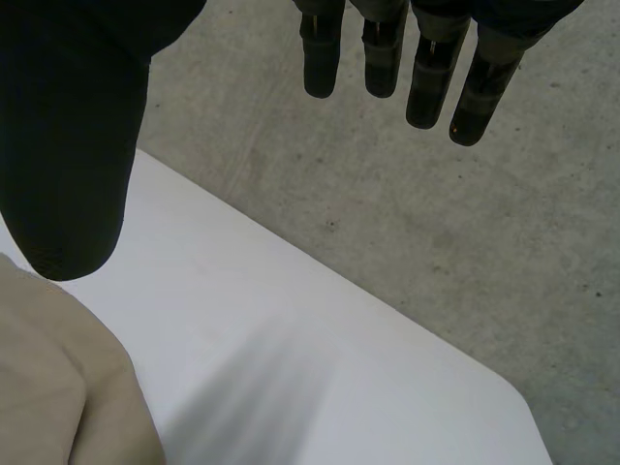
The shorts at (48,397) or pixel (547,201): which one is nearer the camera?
the shorts at (48,397)
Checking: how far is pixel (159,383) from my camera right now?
318 millimeters
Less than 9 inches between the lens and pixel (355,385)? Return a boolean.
false
